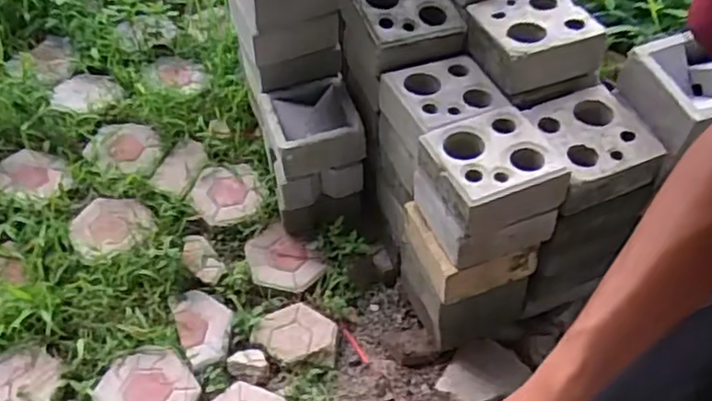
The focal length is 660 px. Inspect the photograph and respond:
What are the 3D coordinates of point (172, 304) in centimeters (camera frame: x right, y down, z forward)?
(-42.2, 24.1, 150.6)

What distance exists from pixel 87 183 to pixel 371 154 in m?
0.721

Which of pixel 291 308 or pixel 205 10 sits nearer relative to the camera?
pixel 291 308

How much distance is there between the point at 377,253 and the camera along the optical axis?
1628 mm

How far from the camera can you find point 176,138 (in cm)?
178.1

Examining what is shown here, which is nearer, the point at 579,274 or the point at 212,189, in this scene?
the point at 579,274

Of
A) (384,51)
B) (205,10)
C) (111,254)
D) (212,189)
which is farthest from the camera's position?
(205,10)

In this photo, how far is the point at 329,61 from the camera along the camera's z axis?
5.264 feet

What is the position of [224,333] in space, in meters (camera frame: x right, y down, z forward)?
(-0.297, 0.302, 1.481)

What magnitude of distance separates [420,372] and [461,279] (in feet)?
1.034

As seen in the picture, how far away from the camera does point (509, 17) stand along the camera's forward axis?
53.90 inches

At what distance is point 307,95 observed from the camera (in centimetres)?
159.5

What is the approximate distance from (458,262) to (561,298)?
42.5 centimetres

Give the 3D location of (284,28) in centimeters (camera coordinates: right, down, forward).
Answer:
(-15.8, -38.1, 148.8)

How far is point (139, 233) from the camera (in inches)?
62.48

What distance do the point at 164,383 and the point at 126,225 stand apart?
16.08 inches

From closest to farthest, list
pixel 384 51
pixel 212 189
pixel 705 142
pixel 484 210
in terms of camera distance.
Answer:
pixel 705 142 < pixel 484 210 < pixel 384 51 < pixel 212 189

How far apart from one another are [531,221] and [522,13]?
44.4 centimetres

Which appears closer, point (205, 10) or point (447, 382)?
point (447, 382)

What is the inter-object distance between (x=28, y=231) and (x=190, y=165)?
42.6 centimetres

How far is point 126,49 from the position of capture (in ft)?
6.312

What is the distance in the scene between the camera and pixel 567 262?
134.8 centimetres

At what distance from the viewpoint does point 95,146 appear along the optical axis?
1760 mm
